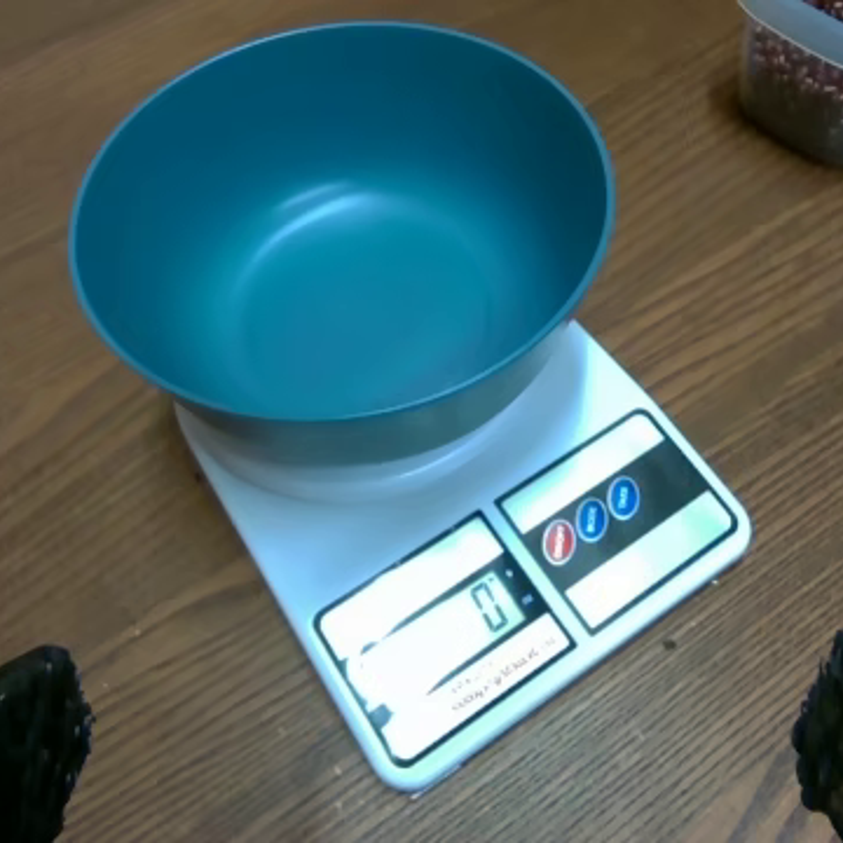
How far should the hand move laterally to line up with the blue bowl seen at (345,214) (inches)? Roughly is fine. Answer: Left: 2 in.
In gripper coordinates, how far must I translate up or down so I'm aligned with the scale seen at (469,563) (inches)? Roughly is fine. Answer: Down: 3 in.
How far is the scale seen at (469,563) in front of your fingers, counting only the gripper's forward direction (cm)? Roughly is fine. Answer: Approx. 14 cm.
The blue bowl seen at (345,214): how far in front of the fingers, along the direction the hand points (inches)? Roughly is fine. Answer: Approx. 10 in.
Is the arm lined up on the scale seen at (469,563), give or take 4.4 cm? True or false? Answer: False.
